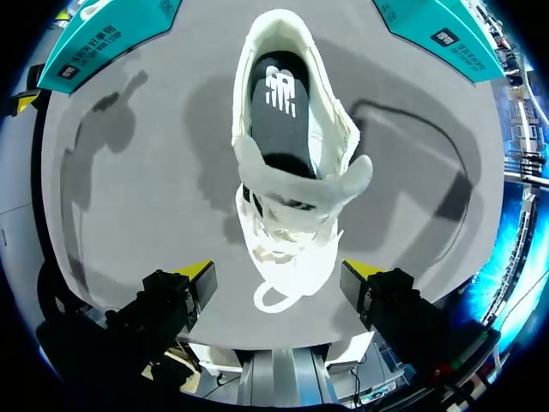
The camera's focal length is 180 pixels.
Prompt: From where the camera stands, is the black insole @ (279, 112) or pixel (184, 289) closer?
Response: pixel (184, 289)

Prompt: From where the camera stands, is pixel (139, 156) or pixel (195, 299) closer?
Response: pixel (195, 299)

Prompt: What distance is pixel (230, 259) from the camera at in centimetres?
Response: 23.5 centimetres

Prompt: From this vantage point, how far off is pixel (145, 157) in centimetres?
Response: 20.7 centimetres

